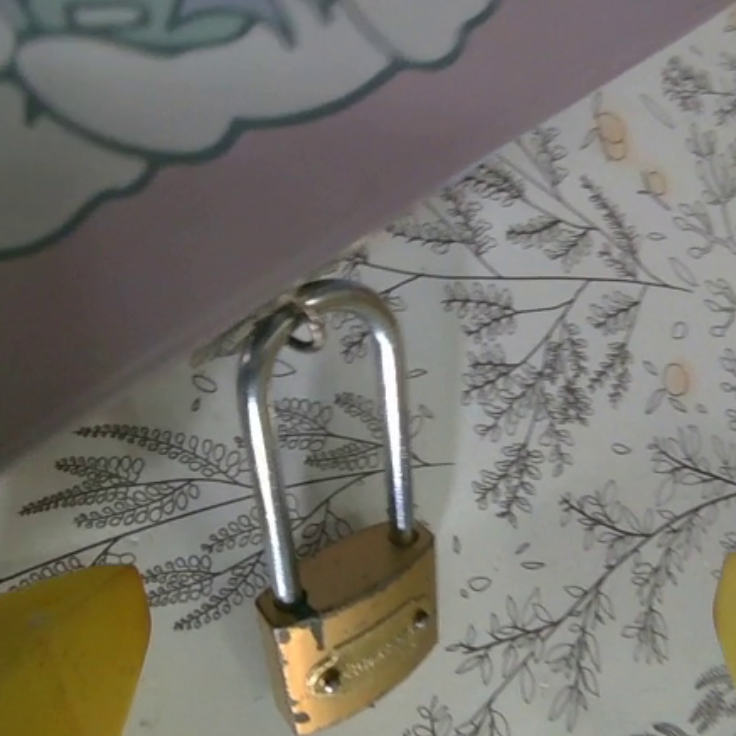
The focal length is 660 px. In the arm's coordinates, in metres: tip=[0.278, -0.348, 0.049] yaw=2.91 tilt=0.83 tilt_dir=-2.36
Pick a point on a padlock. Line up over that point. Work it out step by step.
Padlock: at (349, 650)
Spot straight below the gripper: (397, 584)
Error right in the image ≈ -0.006 m
Error up in the image ≈ -0.010 m
Image right, in the arm's axes = (cos(yaw), sin(yaw)) = (cos(2.91), sin(2.91)) = (-0.973, 0.230)
Image up, in the arm's axes = (-sin(yaw), cos(yaw)) = (-0.230, -0.973)
Move = error right × image right + error up × image up = -0.006 × (-0.973, 0.230) + (-0.010) × (-0.230, -0.973) = (0.008, 0.008) m
Target = tip + move = (0.278, -0.348) + (0.008, 0.008) = (0.286, -0.340) m
Length of the move = √(0.008² + 0.008²) = 0.011 m
Lined up to begin with (within 0.02 m)? 0.011 < 0.02, so yes
